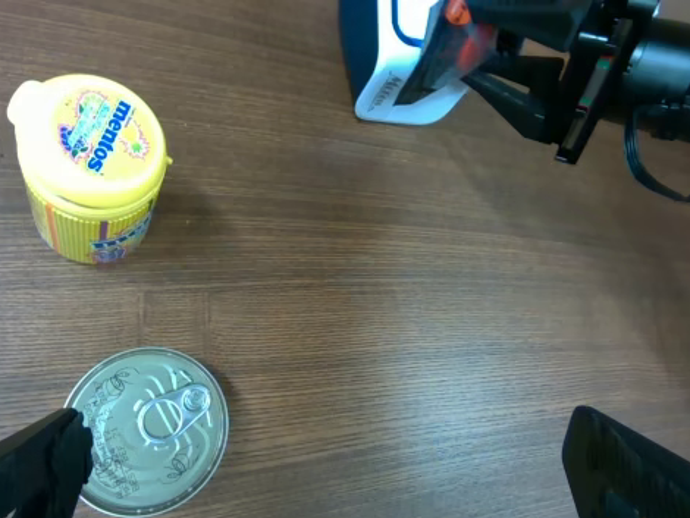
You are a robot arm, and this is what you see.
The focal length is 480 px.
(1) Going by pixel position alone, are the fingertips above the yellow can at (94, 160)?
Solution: no
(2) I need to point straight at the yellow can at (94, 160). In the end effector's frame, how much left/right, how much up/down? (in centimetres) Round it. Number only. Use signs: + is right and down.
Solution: [-9, -3]
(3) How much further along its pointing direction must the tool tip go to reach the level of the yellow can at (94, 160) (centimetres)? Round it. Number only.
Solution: 11
